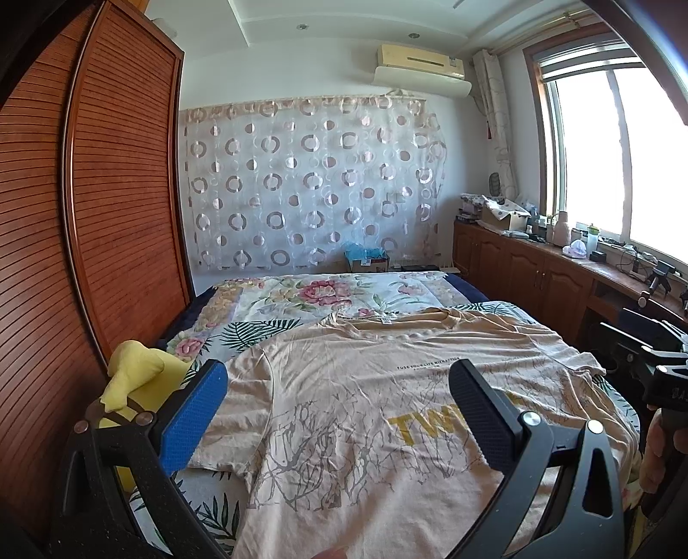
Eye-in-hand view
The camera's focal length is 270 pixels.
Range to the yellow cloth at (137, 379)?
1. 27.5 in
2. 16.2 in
2. 16.2 in
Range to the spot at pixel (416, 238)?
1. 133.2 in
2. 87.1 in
2. 87.1 in
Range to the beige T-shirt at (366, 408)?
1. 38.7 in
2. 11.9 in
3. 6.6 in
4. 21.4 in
2. 11.9 in
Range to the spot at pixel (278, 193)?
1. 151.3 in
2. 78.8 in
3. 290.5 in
2. 78.8 in
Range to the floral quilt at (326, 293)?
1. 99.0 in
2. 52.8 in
2. 52.8 in
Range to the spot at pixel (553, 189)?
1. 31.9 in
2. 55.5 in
2. 55.5 in
